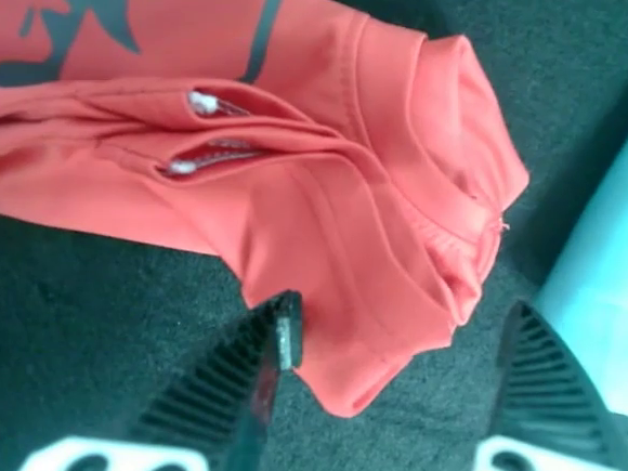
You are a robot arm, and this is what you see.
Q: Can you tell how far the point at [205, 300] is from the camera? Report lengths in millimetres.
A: 187 millimetres
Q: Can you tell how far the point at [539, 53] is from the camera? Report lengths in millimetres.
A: 171 millimetres
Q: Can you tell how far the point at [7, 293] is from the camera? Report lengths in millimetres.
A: 182 millimetres
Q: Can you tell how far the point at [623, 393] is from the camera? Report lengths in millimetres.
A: 160 millimetres
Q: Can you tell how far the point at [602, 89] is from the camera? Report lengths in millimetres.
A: 175 millimetres
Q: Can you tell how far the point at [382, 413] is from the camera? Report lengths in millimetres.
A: 204 millimetres
